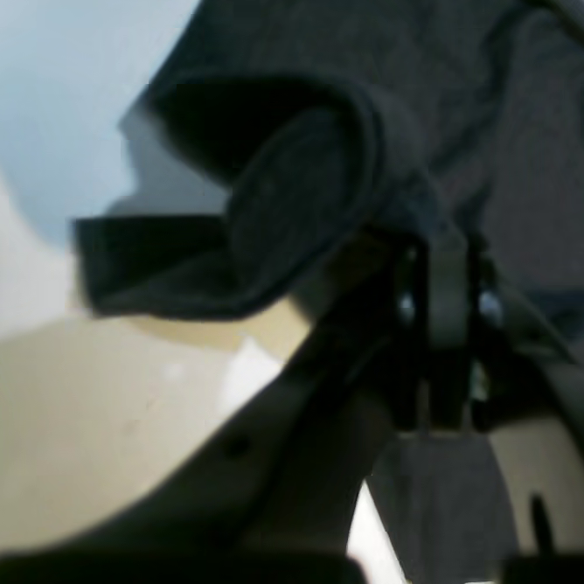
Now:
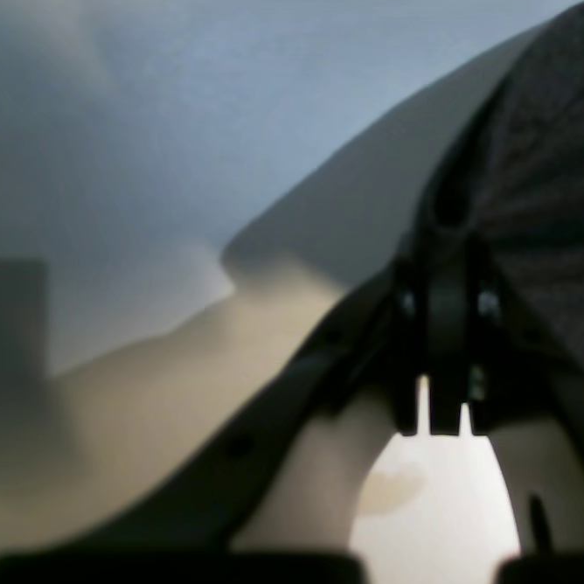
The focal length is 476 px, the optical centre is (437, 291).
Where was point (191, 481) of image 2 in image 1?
on the gripper
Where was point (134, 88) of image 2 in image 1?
out of view
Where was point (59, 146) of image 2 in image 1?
out of view
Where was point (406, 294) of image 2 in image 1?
on the gripper
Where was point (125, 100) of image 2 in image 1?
out of view
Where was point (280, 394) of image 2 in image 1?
on the gripper
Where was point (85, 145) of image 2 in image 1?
out of view
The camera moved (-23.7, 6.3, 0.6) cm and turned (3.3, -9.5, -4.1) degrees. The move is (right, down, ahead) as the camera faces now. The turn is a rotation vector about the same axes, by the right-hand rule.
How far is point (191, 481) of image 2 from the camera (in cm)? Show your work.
In image 1: it moves with the camera, so can't triangulate
Depth ≈ 5.6 cm
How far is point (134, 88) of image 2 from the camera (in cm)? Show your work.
In image 1: out of view, so can't triangulate
Depth ≈ 11.5 cm
